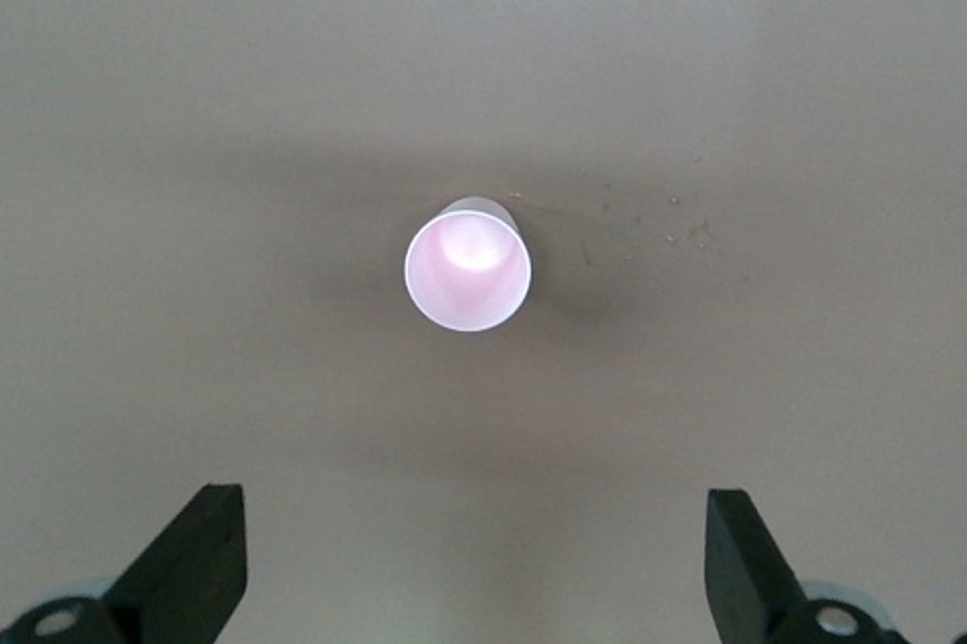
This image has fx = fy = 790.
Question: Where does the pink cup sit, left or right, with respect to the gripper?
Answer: left

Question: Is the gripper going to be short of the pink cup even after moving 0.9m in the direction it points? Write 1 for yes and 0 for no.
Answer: 0

